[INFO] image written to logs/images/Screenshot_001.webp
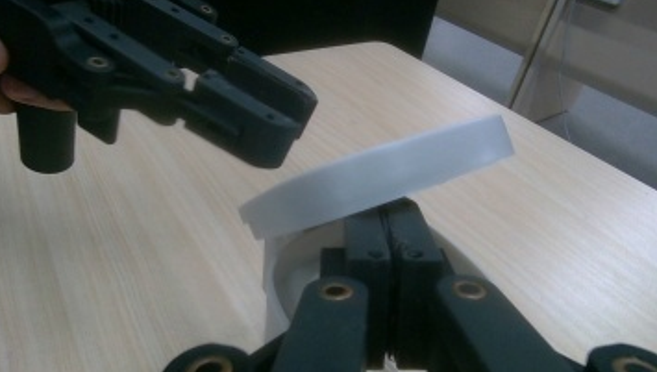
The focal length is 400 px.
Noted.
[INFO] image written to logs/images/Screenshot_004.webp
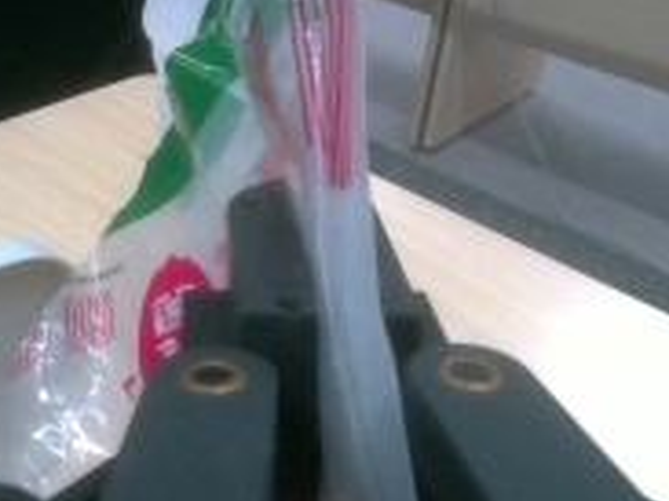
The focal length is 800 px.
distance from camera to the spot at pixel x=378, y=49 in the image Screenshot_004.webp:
92.5 inches
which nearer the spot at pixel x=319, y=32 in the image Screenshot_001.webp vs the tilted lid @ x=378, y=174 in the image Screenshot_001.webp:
The tilted lid @ x=378, y=174 in the image Screenshot_001.webp
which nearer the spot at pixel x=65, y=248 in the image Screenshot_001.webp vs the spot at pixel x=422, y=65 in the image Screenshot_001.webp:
The spot at pixel x=65, y=248 in the image Screenshot_001.webp
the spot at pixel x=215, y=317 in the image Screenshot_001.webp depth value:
9.2 inches
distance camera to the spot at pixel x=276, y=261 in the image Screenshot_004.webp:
3.5 inches
